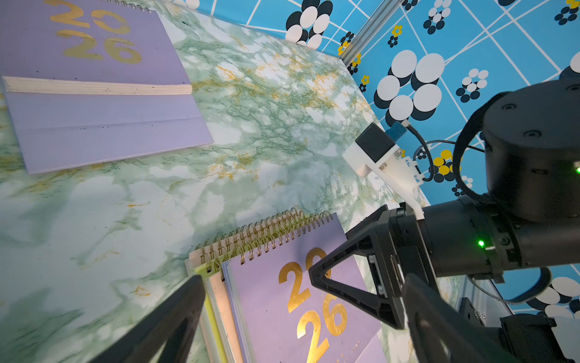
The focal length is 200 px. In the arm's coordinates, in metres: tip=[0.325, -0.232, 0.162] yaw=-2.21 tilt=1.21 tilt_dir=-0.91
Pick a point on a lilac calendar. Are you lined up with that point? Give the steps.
Lilac calendar: at (297, 324)
Going straight down, the gripper lands at: (226, 306)
Offset right in the picture ~ 0.066 m
Offset up in the picture ~ -0.010 m
Picture right, in the arm's axes = (cos(yaw), sin(yaw)) = (cos(-2.21), sin(-2.21)) = (-0.597, -0.803)
Picture up, in the arm's axes = (-sin(yaw), cos(yaw)) = (0.803, -0.597)
Move = offset right * picture right + offset up * picture up = 0.066 * (-0.597, -0.803) + (-0.010) * (0.803, -0.597) = (-0.047, -0.047) m
Goal = tip + move = (0.325, -0.232) + (-0.047, -0.047) = (0.278, -0.279) m
Length of the move = sqrt((-0.047)**2 + (-0.047)**2) = 0.066 m
Lined up (within 0.02 m)? 0.066 >= 0.02, so no
